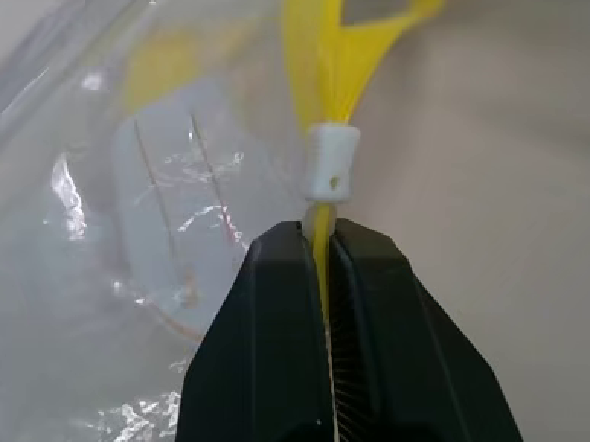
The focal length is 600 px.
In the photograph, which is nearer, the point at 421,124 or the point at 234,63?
the point at 421,124

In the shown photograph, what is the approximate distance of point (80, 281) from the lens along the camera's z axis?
7.80 inches

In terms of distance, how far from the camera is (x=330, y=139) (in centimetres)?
9.1

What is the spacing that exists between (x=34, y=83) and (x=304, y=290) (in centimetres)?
24.2

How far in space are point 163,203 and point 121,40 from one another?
0.302ft

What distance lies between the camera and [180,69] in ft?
0.71

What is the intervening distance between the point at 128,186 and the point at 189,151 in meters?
0.03

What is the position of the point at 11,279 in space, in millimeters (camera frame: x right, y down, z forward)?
(-104, 22, 216)

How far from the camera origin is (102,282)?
0.632 feet

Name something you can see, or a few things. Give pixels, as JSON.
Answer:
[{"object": "bag", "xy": [28, 325]}]

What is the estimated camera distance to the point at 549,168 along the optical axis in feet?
0.44

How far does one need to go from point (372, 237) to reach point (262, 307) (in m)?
0.02

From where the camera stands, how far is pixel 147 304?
7.09 inches

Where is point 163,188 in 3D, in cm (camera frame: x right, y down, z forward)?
(-4.4, -1.1, 19.8)

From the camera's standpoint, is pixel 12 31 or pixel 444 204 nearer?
pixel 444 204

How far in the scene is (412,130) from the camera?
0.16 meters

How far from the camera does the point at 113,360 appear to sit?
17.7 centimetres

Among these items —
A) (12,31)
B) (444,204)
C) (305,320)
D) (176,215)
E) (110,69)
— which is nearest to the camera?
(305,320)
